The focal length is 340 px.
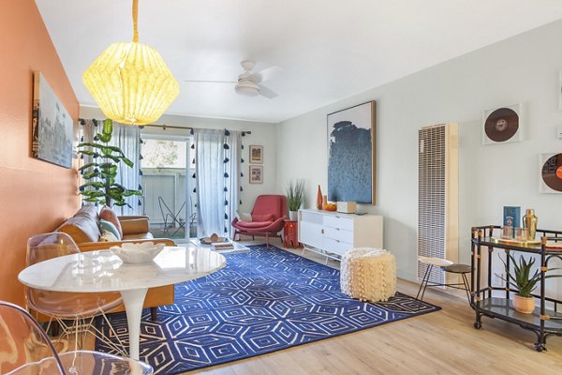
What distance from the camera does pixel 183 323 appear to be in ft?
9.14

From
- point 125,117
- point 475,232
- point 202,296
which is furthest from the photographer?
point 202,296

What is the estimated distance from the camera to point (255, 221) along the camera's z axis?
6.64 m

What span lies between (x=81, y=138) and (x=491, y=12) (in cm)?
590

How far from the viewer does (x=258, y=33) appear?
2.95m

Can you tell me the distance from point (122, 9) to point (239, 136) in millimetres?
4371

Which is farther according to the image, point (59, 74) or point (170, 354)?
point (59, 74)

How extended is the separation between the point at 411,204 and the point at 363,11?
2.32 meters

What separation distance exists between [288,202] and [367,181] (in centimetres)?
209

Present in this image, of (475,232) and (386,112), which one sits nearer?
(475,232)

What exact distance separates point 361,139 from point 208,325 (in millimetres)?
3227

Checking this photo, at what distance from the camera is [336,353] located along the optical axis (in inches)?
91.4

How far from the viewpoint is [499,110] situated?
10.3 ft

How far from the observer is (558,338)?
255 cm

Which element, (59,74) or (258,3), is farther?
(59,74)

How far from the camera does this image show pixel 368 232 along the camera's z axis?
431cm

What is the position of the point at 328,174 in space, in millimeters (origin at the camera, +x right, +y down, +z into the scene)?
(779, -208, 5613)

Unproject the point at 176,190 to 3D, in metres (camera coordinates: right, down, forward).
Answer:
(-2.07, 0.07, 6.77)

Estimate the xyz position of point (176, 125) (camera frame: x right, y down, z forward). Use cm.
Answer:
(-200, -119, 654)

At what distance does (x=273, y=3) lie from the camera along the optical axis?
2.46 meters

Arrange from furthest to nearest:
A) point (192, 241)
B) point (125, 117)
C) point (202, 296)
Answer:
point (192, 241) → point (202, 296) → point (125, 117)

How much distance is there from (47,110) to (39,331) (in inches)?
100.0

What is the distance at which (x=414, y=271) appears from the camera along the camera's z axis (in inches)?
158
